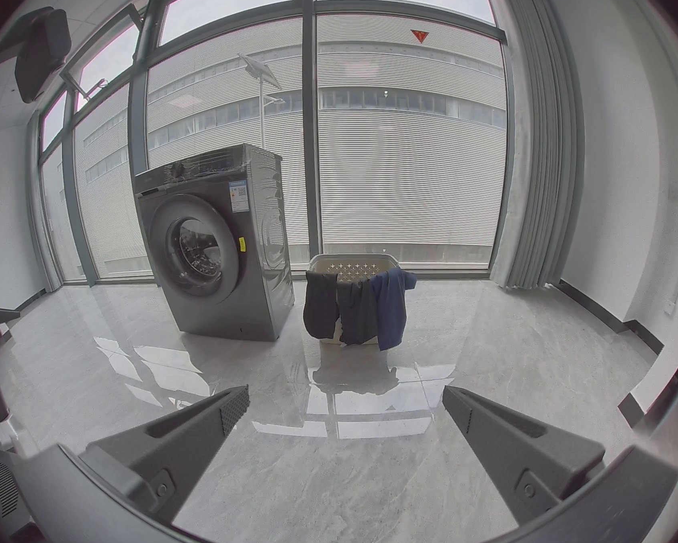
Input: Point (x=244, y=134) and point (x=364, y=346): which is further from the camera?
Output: point (x=244, y=134)
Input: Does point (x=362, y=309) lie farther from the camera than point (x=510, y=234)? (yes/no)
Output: No
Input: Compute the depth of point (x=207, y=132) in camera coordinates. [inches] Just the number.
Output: 48.0
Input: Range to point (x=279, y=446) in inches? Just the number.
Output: 19.2
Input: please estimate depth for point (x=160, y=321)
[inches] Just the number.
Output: 42.0
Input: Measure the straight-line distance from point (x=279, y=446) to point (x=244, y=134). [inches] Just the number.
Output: 67.4
